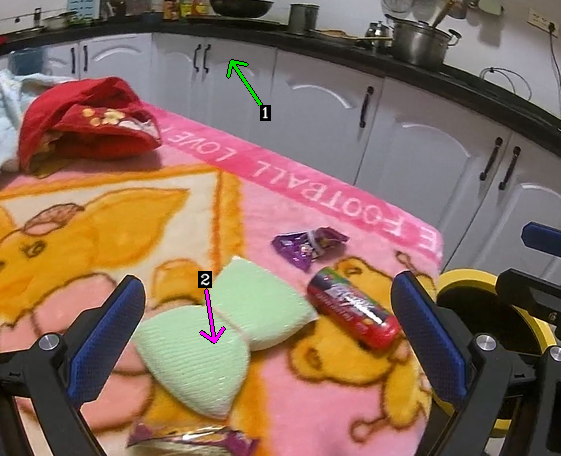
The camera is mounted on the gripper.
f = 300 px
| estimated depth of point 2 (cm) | 18.6 |
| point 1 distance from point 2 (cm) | 112.3 |
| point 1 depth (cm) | 103.6 |
